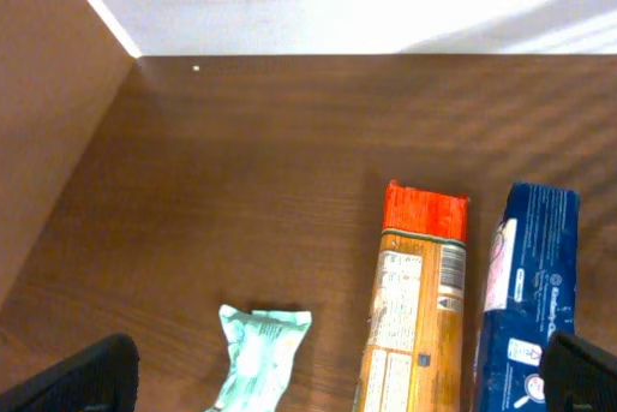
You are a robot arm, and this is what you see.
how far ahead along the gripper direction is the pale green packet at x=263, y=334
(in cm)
Approx. 18.6 centimetres.
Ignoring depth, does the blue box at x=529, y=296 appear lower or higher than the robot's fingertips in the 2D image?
The blue box at x=529, y=296 is higher in the 2D image.
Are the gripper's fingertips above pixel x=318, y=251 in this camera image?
No.
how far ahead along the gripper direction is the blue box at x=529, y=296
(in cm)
Approx. 15.8 centimetres.
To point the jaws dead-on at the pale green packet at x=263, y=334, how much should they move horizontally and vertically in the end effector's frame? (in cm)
Go 7.8 centimetres left and 16.6 centimetres down.
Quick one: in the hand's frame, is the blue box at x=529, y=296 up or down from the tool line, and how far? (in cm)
The gripper should go 10.4 centimetres down.
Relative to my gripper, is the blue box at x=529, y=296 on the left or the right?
I'd say right.
